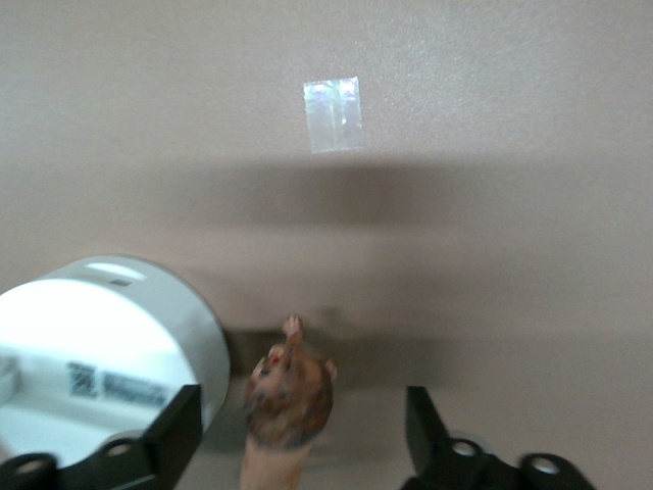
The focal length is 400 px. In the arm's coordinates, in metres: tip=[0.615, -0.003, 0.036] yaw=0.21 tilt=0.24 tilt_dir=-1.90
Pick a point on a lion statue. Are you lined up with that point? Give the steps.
Lion statue: pixel (290, 409)
Spot straight below the gripper: (304, 398)
Gap right in the picture ≈ -0.002 m
Gap up in the picture ≈ 0.010 m (as if seen from straight overhead; perspective puts the point's pixel below the landing spot)
Picture right, in the arm's axes = (cos(yaw), sin(yaw)) = (cos(0.21), sin(0.21)) = (0.978, 0.208)
Picture up, in the arm's axes = (-sin(yaw), cos(yaw)) = (-0.208, 0.978)
Move = gap right × picture right + gap up × picture up = -0.002 × (0.978, 0.208) + 0.010 × (-0.208, 0.978) = (-0.004, 0.009) m
Target = tip + move = (0.615, -0.003) + (-0.004, 0.009) = (0.611, 0.006) m
Distance to move = √((-0.004)² + 0.009²) = 0.010 m
Lined up (within 0.02 m)? 0.010 < 0.02, so yes
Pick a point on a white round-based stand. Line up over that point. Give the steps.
White round-based stand: pixel (107, 352)
Spot straight below the gripper: (304, 398)
Gap right in the picture ≈ -0.098 m
Gap up in the picture ≈ 0.008 m
Picture right, in the arm's axes = (cos(yaw), sin(yaw)) = (cos(0.21), sin(0.21)) = (0.978, 0.208)
Picture up, in the arm's axes = (-sin(yaw), cos(yaw)) = (-0.208, 0.978)
Move = gap right × picture right + gap up × picture up = -0.098 × (0.978, 0.208) + 0.008 × (-0.208, 0.978) = (-0.098, -0.013) m
Target = tip + move = (0.615, -0.003) + (-0.098, -0.013) = (0.517, -0.016) m
Distance to move = √((-0.098)² + (-0.013)²) = 0.099 m
Lined up before the move (within 0.02 m)? 0.099 ≥ 0.02, so no
